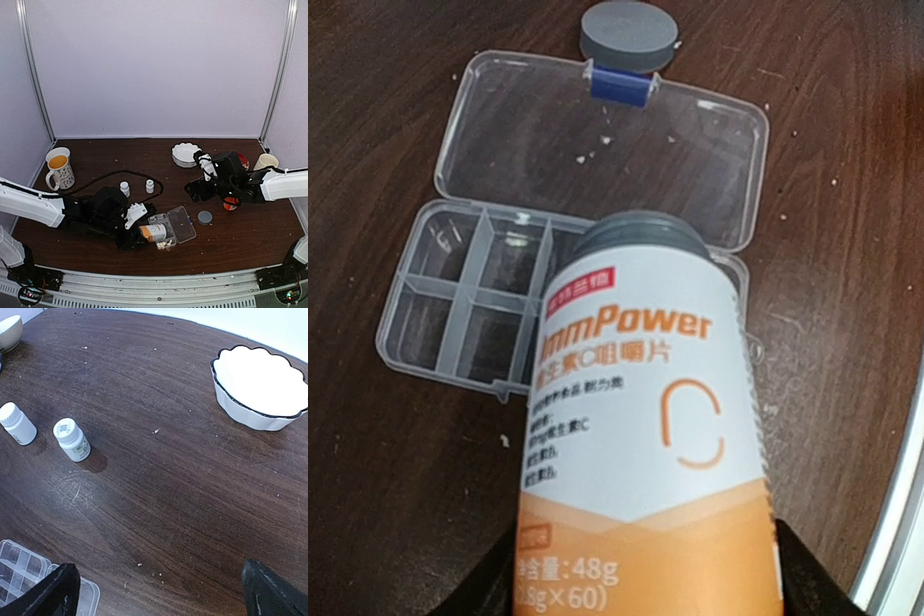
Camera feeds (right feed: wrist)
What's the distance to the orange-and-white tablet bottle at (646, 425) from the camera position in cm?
Depth: 6.6 cm.
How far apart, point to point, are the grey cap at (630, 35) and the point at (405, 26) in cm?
Somewhere around 14.4 cm.
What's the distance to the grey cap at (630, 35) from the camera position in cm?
Roughly 19.1 cm.
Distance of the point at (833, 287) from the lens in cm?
Maybe 17.6 cm.
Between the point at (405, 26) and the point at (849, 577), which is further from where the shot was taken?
The point at (405, 26) is more distant.
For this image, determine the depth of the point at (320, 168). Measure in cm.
That's 17.4 cm.
